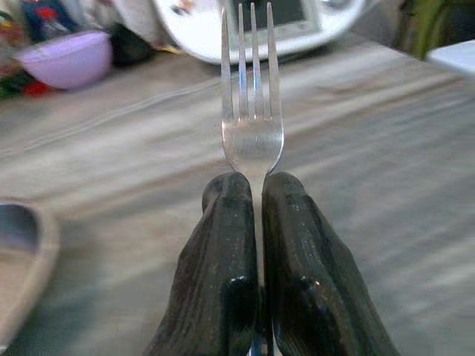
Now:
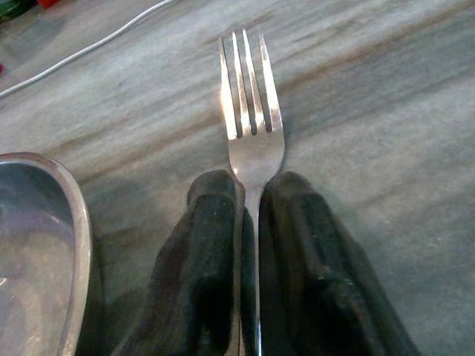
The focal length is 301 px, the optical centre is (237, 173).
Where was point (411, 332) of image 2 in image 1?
on the gripper
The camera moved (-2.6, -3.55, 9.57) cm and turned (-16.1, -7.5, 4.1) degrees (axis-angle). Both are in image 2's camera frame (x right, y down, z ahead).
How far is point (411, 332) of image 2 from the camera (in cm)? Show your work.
In image 1: it moves with the camera, so can't triangulate
Estimated depth ≈ 6.9 cm
